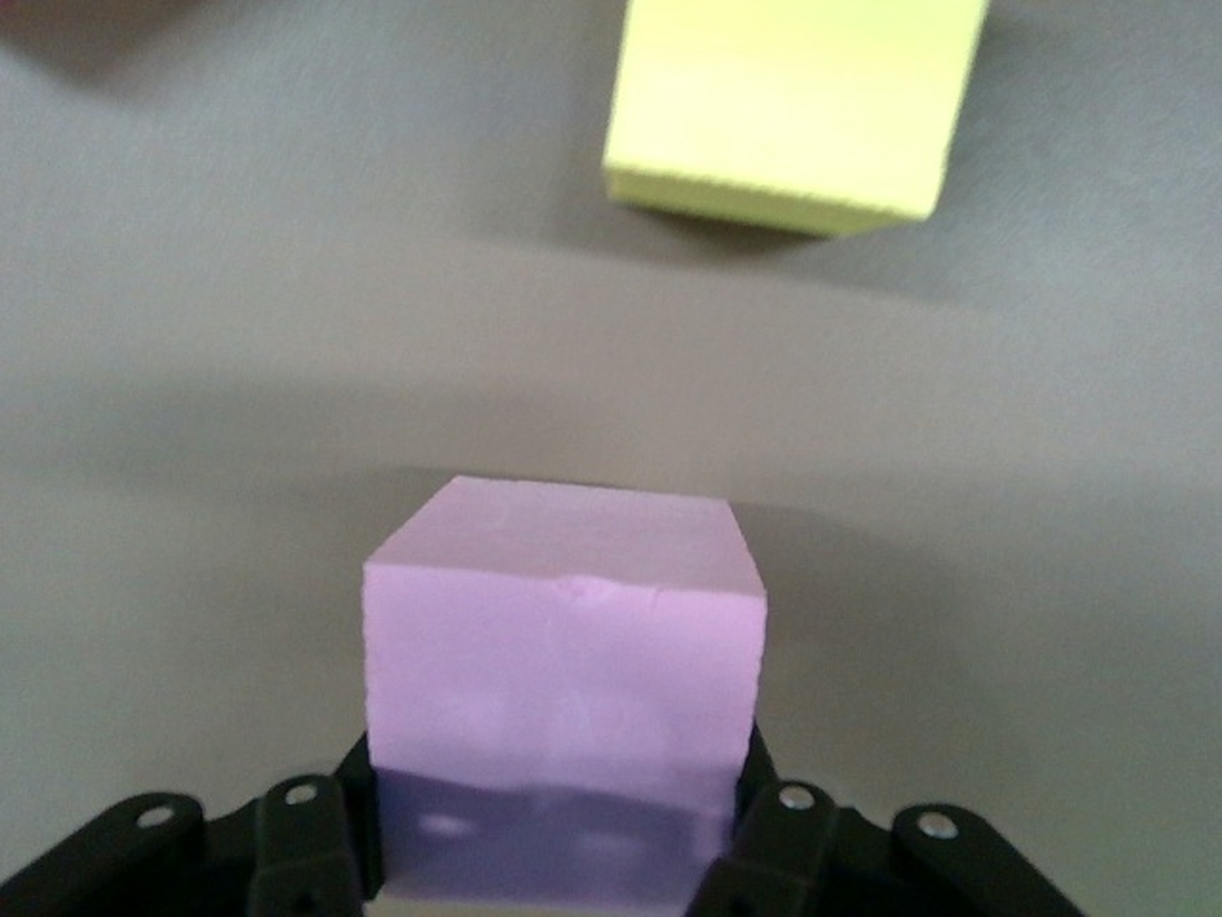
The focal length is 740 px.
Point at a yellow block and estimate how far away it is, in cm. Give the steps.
Position in the image: (793, 107)
Endpoints: (610, 118), (957, 118)
Apparent size = 957 − 610 = 347 px
Physical size ≈ 6.0 cm
Distance from the camera = focal length × physical size / apparent size = 740 × 6.0 / 347 = 12.8 cm
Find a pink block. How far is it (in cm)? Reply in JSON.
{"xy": [564, 631], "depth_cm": 11.3}
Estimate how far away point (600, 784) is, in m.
0.119
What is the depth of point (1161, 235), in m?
0.183
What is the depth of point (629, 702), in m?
0.116
